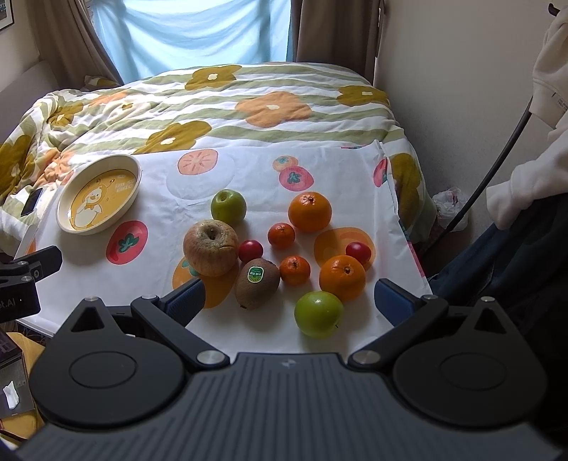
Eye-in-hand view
farther from viewpoint the surface at (427,118) vs the wrinkled apple at (210,246): The surface at (427,118)
farther from viewpoint the surface at (108,59) vs the kiwi at (257,283): The surface at (108,59)
farther from viewpoint the surface at (503,276) vs the surface at (364,237): The surface at (364,237)
farther from viewpoint the surface at (312,266) vs the surface at (127,158): The surface at (127,158)
